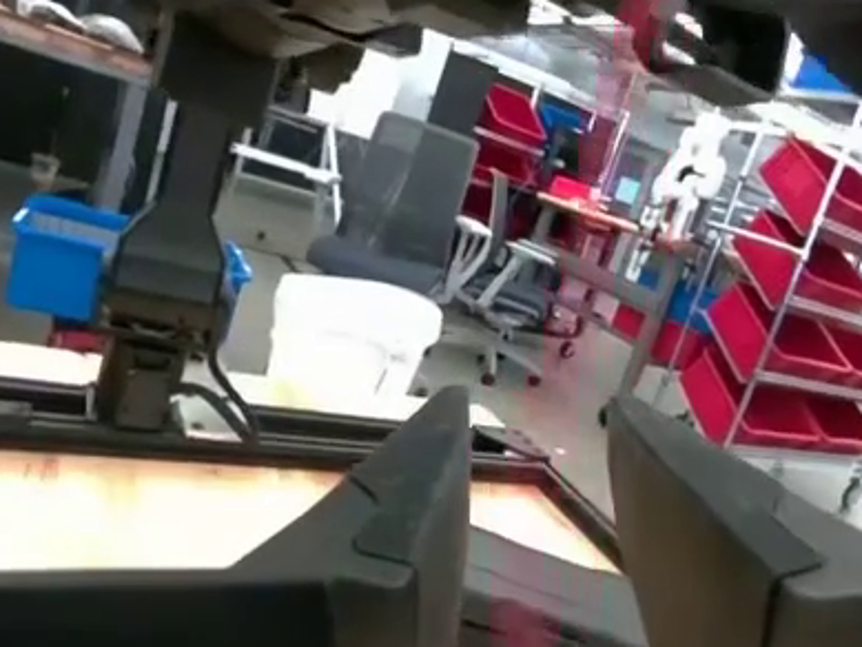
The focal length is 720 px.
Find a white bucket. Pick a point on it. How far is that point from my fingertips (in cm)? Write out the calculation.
Where the fingertips would meet: pixel (545, 420), depth ≈ 10.9 cm
White bucket: pixel (355, 331), depth ≈ 165.4 cm
Forward = object depth - fingertip depth = 165.4 - 10.9 = 154.5 cm
Right of the fingertips ≈ -28.6 cm
Down from the fingertips ≈ 5.8 cm
Total distance = √(forward² + right² + down²) = √(154.5² + (-28.6)² + 5.8²) = 157.2 cm
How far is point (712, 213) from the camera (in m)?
3.260
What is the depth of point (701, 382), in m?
3.127
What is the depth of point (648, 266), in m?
3.632
